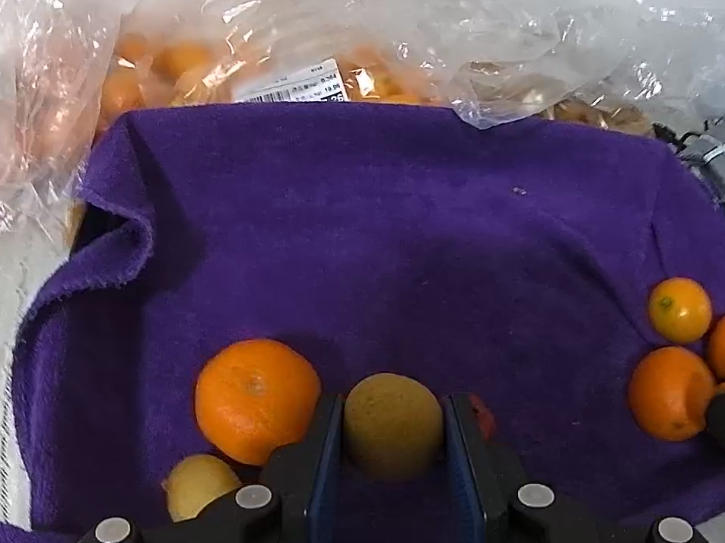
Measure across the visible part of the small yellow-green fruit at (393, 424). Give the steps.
True size: about 2.7 cm
Edges: (393, 374), (393, 481)
Size in pixels = 481 - 374 = 107 px
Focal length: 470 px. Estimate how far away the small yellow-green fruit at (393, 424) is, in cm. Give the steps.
Distance from the camera = focal length * true size / size in pixels = 470 * 2.7 / 107 = 11.9 cm
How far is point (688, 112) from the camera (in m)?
0.325
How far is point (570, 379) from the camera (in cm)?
18.4
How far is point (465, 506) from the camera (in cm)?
8.1
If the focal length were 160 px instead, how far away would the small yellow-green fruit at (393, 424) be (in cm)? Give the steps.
Distance from the camera = focal length * true size / size in pixels = 160 * 2.7 / 107 = 4.0 cm
